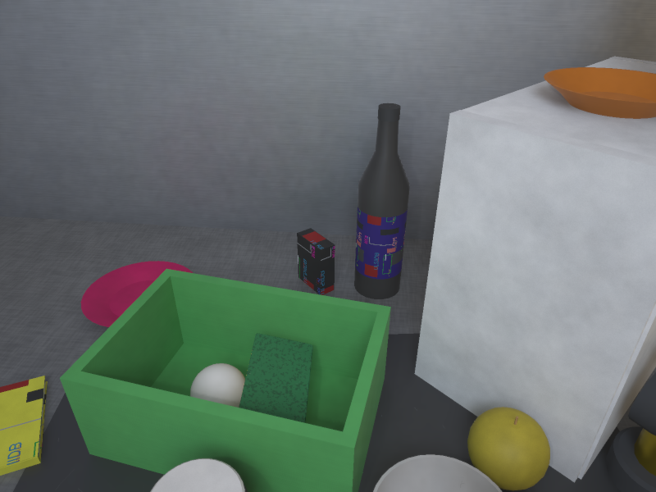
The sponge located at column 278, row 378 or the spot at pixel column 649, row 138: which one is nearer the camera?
spot at pixel column 649, row 138

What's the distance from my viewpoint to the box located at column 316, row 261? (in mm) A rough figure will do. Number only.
777

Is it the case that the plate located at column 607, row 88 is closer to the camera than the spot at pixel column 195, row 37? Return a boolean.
true

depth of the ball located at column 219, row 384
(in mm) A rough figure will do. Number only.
555

